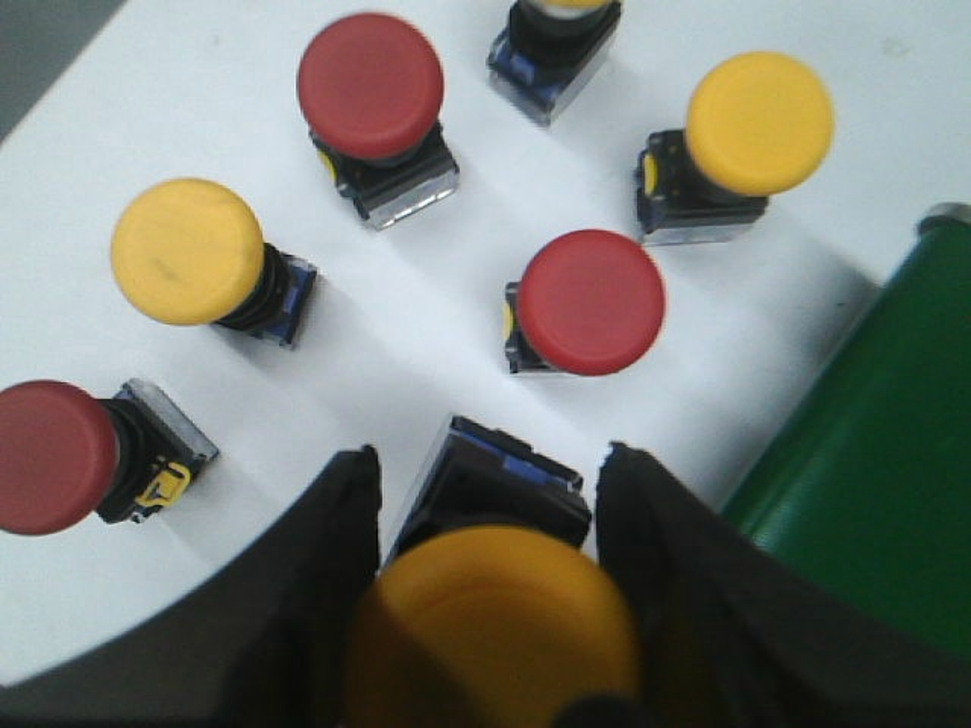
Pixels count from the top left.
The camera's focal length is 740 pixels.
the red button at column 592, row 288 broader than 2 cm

yes

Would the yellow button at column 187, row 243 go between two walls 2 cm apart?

no

